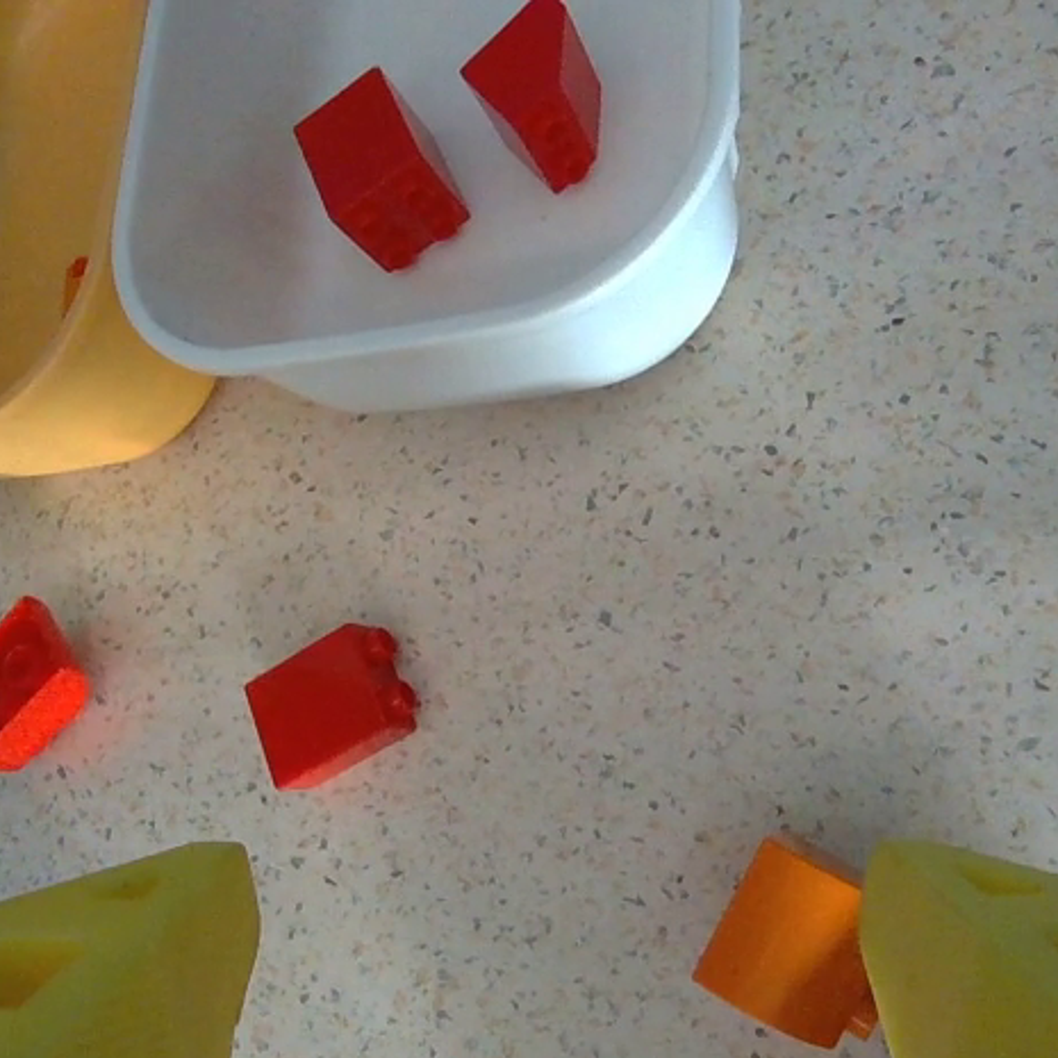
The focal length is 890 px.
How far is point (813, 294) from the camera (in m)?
0.23
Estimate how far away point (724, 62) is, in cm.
17.5
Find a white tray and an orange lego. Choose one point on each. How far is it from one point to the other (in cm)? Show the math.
White tray: at (572, 290), depth ≈ 17.5 cm
Orange lego: at (783, 961), depth ≈ 16.9 cm
Gap in the image plane ≈ 13.6 cm
Depth gap = 17.5 − 16.9 = 0.6 cm
Straight-line distance = √(gap in the image plane² + depth gap²) = √(13.6² + 0.6²) = 13.6 cm
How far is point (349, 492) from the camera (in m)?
0.27
